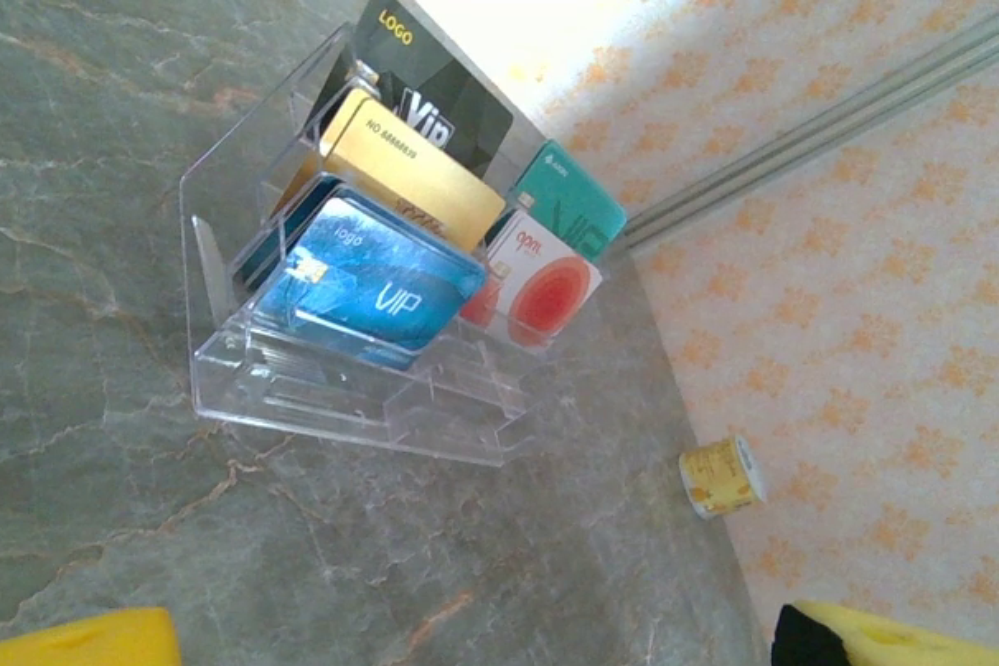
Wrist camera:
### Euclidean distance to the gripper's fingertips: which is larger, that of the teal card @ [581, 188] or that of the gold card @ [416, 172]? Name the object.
the teal card

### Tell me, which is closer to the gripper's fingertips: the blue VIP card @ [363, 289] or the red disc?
the blue VIP card

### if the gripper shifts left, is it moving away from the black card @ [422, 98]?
no

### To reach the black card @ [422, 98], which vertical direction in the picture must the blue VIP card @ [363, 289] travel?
up

